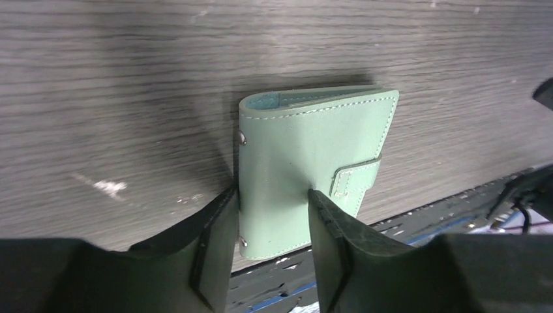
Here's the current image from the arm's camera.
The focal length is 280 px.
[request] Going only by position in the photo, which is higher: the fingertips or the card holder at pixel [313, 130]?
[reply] the card holder at pixel [313, 130]
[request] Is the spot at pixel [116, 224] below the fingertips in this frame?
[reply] yes
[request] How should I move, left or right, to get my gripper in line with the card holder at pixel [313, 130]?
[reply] right
